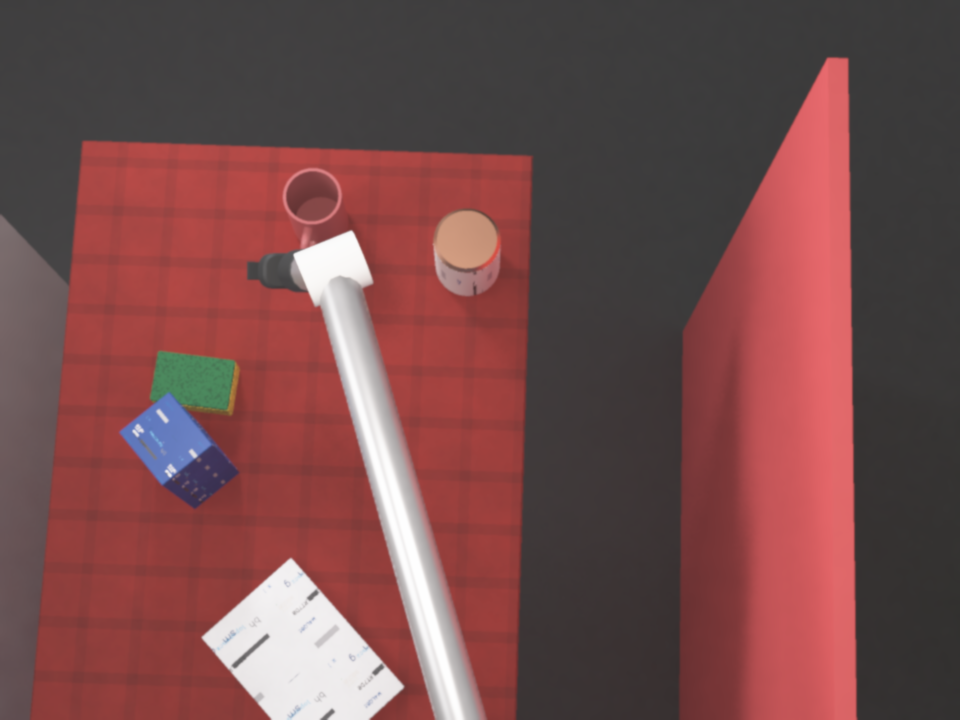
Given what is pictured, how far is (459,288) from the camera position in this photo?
187.7 centimetres

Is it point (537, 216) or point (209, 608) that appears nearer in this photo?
point (209, 608)

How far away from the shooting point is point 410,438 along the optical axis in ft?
6.154

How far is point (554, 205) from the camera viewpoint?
288.6 centimetres

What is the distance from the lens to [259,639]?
1.811 m

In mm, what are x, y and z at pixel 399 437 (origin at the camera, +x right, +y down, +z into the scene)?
(-74, 72, 1523)

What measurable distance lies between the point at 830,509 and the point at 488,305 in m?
0.512

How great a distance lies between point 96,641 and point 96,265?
433 mm

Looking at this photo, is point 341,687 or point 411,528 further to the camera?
point 341,687

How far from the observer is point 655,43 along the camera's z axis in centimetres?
295.0

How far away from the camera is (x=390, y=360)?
1895 mm

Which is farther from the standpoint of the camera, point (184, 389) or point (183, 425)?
point (184, 389)

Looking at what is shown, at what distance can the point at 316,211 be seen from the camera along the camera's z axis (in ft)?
6.327

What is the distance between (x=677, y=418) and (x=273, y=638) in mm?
1162

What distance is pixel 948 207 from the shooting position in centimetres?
288.6

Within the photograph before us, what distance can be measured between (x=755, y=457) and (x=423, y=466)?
43.1cm

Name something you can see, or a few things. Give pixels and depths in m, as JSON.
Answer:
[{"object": "box", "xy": [179, 451], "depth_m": 1.673}, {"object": "mug", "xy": [315, 204], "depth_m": 1.930}]

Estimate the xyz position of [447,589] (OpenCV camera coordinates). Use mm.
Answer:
(-29, 206, 1478)
